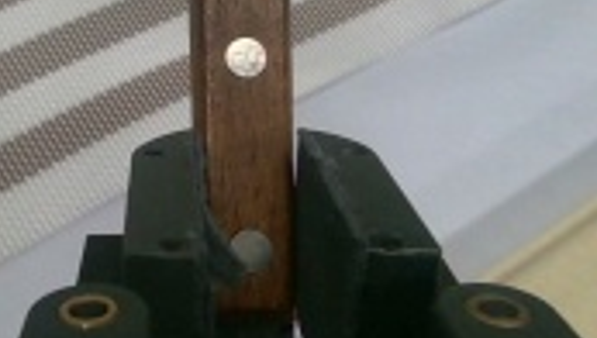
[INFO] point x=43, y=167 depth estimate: 174 mm
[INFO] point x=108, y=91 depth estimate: 187 mm
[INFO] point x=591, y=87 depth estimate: 236 mm
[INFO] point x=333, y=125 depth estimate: 204 mm
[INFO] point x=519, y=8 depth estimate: 240 mm
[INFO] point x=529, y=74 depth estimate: 231 mm
